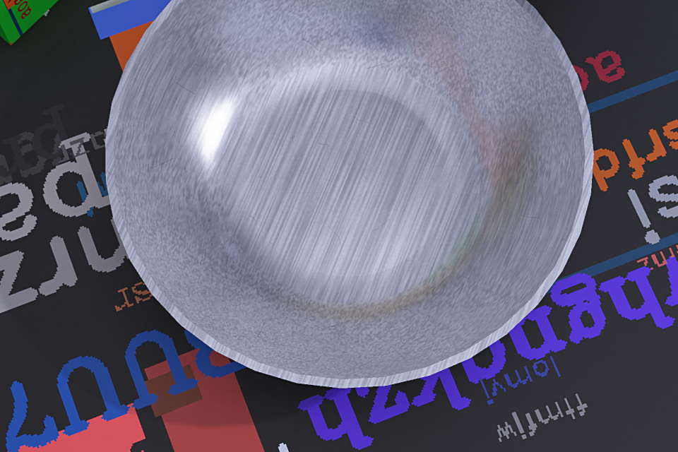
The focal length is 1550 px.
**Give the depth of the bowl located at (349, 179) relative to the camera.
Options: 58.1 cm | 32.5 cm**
58.1 cm

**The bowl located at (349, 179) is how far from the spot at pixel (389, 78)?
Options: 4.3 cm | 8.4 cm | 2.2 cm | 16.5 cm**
4.3 cm

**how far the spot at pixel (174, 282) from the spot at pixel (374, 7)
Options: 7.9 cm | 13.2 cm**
13.2 cm

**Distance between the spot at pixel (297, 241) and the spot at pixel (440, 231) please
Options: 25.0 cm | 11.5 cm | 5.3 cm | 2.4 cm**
5.3 cm

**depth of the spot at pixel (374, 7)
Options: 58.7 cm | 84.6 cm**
58.7 cm

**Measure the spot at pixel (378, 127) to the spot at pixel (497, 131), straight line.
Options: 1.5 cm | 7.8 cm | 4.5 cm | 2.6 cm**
4.5 cm

